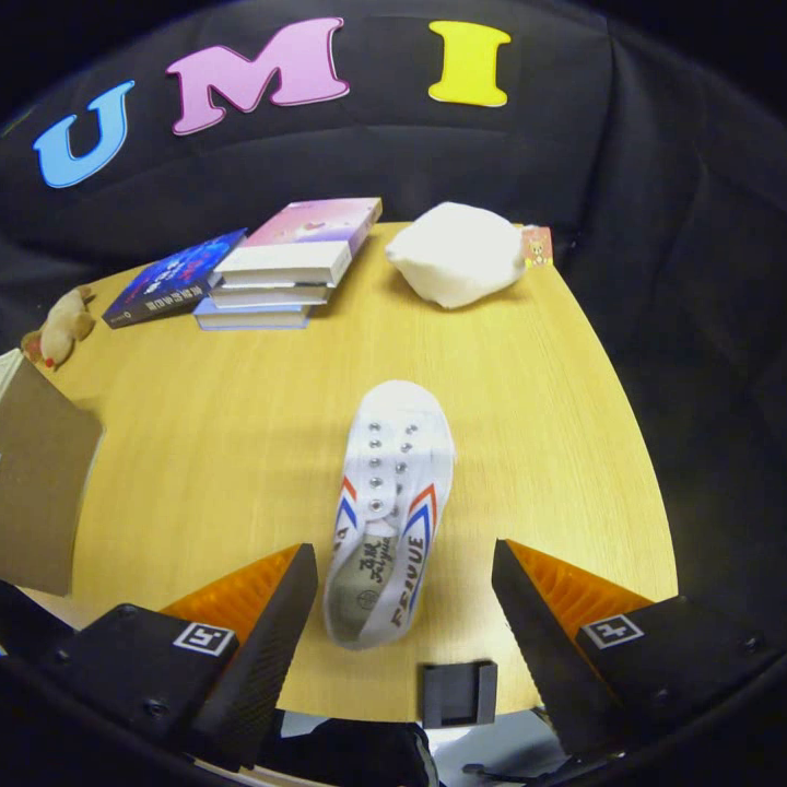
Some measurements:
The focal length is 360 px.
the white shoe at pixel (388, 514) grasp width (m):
0.07
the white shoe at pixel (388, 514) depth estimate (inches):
9
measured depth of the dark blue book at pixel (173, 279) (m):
0.44
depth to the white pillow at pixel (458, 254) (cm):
36
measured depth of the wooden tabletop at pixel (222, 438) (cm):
33
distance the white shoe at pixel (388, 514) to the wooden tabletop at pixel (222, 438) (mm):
210
